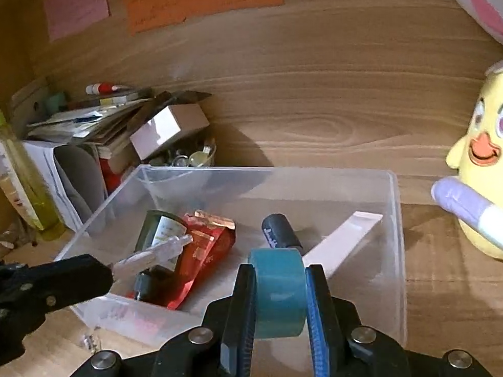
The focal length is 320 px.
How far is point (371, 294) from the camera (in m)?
0.24
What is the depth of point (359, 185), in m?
0.27
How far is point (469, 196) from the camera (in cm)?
20.8
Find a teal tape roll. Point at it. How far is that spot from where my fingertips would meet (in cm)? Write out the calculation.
Where the fingertips would meet: at (279, 285), depth ≈ 12.9 cm
Teal tape roll: at (278, 267), depth ≈ 11.8 cm
Forward = object depth − fingertip depth = 11.8 − 12.9 = -1.1 cm
Right of the fingertips ≈ -0.1 cm
Down from the fingertips ≈ -1.0 cm
Distance = √(forward² + right² + down²) = √((-1.1)² + (-0.1)² + (-1.0)²) = 1.5 cm
